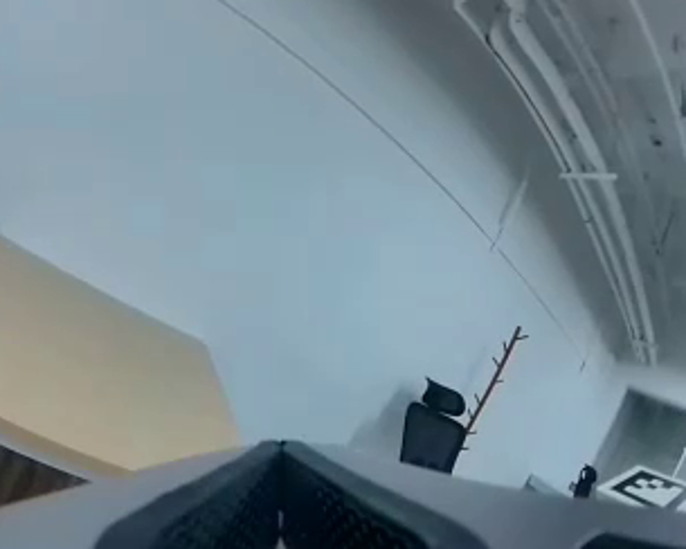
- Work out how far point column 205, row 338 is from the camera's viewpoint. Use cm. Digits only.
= 139
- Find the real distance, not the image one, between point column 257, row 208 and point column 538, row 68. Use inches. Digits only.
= 62
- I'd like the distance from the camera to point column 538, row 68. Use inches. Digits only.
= 60
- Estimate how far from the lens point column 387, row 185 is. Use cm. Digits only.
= 175
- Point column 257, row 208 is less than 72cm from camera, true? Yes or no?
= no
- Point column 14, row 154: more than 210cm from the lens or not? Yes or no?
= no
